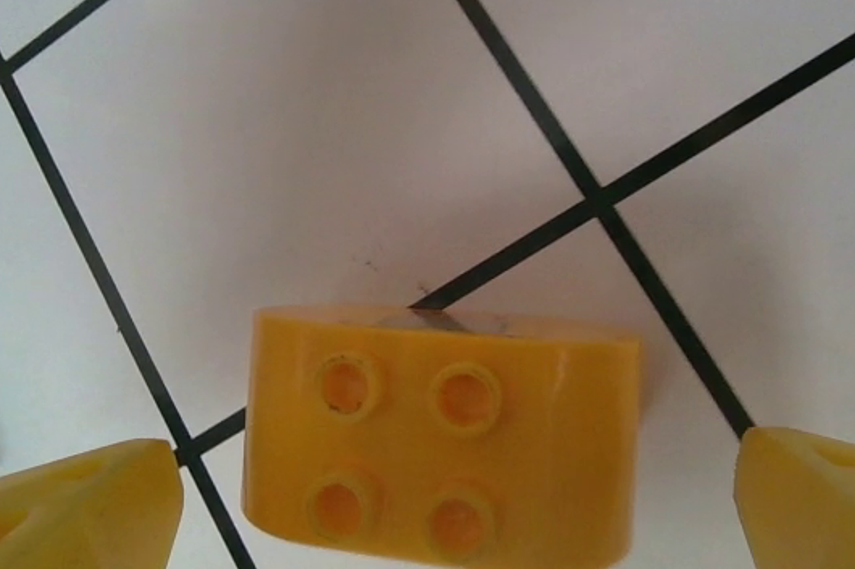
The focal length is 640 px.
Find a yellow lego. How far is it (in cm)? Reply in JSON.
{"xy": [463, 440], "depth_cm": 8.6}
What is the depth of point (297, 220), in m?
0.133
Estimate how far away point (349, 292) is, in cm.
13.0
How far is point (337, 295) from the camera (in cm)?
13.0
